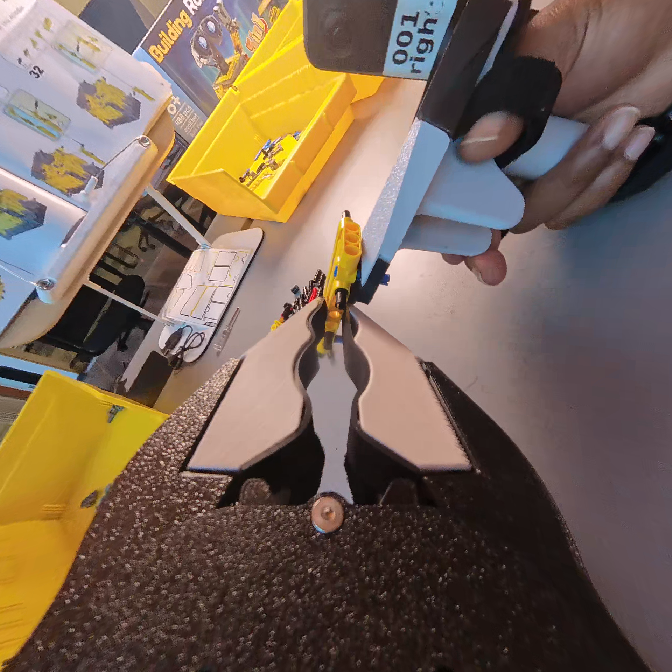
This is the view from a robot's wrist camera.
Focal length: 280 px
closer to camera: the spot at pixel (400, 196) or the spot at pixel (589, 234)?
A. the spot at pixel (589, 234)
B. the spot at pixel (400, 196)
B
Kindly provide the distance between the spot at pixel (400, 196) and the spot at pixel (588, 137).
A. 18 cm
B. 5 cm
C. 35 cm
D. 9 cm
D
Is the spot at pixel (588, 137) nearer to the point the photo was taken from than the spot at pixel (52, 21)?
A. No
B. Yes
B
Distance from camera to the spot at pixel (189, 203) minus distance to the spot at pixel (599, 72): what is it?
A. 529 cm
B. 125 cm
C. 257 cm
C
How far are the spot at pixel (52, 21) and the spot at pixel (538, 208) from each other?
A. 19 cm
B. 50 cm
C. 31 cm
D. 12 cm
B
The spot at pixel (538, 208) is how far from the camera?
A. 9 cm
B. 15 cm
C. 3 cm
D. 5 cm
B
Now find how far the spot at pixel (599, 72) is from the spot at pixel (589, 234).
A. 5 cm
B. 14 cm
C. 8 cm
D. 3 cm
C
